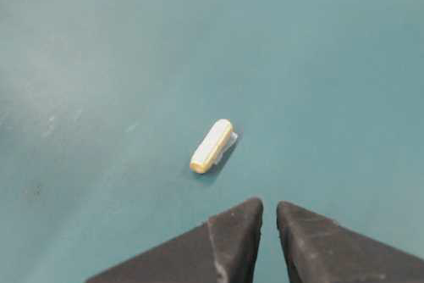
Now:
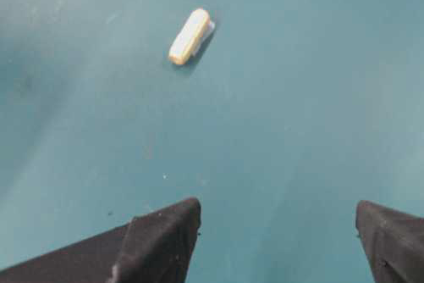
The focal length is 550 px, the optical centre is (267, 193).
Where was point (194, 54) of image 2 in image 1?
[216, 163]
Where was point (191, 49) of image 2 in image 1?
[213, 157]
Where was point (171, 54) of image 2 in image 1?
[193, 162]
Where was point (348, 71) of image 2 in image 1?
[376, 182]
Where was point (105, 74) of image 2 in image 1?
[122, 181]
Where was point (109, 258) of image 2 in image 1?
on the gripper
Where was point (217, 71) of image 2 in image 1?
[241, 180]
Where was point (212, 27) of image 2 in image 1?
[234, 137]
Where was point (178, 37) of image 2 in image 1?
[200, 145]
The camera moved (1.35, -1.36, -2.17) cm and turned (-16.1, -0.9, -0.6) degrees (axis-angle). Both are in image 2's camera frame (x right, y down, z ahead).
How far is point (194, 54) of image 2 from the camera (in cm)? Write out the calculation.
Match in image 1: (216, 163)
Lens distortion: small
Without the rotation = (216, 163) rotated by (16.1, 0.9, 0.6) degrees = (223, 1)
Parallax in y = 1 - 54 = -53 px
Pixels from centre = 1 - 193 = -192 px
Depth = (focal length * move down - pixels from centre * move ahead) / parallax = (550 * (-1.36) - (-192) * (-2.17)) / (-53) = (-748 - 416.64) / (-53) = -1164.64 / (-53) = 22.0 cm
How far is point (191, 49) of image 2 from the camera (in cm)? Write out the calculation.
Match in image 1: (213, 157)
Lens distortion: small
Without the rotation = (213, 157) rotated by (16.1, 0.9, 0.6) degrees = (220, -6)
Parallax in y = -6 - 49 = -55 px
Pixels from centre = -6 - 193 = -199 px
Depth = (focal length * move down - pixels from centre * move ahead) / parallax = (550 * (-1.36) - (-199) * (-2.17)) / (-55) = (-748 - 431.83) / (-55) = -1179.83 / (-55) = 21.5 cm
